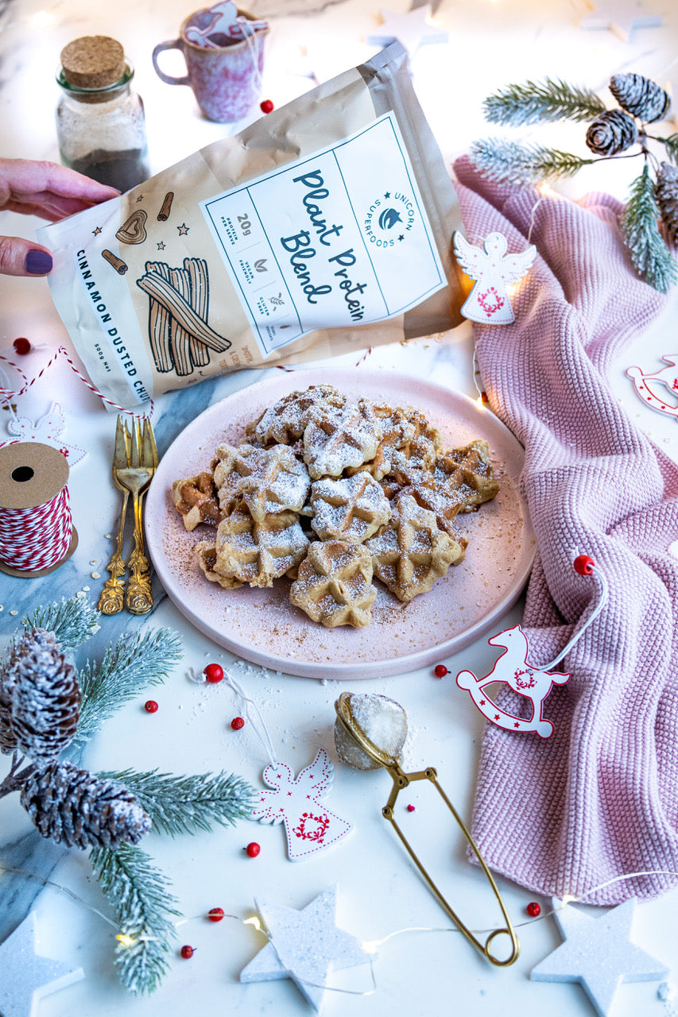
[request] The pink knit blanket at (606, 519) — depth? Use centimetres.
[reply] About 97 centimetres.
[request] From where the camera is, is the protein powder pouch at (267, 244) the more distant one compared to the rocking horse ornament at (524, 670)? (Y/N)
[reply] Y.
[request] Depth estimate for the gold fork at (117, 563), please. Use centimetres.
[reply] About 97 centimetres.
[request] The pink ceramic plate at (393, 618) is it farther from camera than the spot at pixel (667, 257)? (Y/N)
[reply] N.
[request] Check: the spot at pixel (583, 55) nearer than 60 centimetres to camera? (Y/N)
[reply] N.
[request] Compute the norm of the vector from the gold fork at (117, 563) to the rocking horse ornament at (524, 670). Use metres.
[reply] About 0.28 metres.
